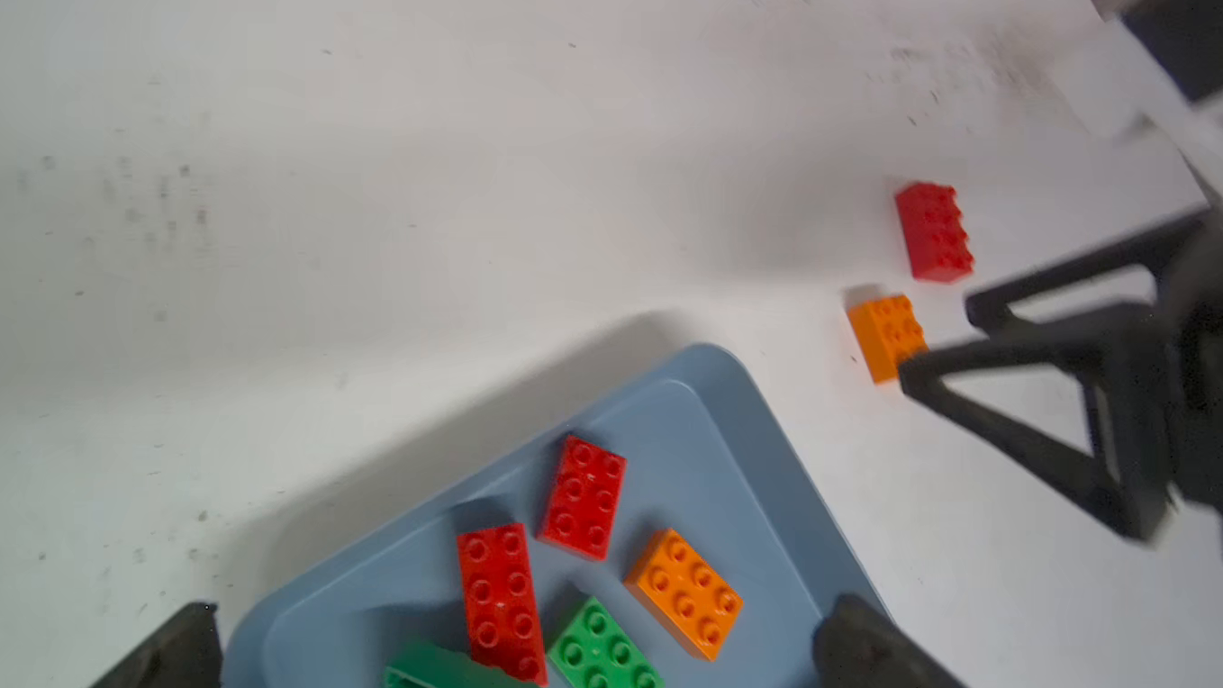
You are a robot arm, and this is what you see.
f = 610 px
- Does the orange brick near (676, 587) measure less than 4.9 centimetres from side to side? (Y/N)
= Y
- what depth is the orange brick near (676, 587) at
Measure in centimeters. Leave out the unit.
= 29.2
